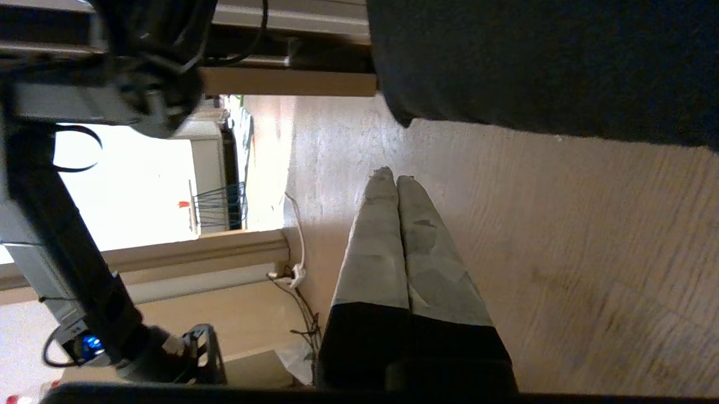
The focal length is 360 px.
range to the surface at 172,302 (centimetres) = 135
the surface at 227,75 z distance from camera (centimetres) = 59
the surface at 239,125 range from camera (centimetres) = 281
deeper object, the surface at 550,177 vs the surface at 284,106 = surface at 284,106
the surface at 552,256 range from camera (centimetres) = 38
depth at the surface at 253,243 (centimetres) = 148
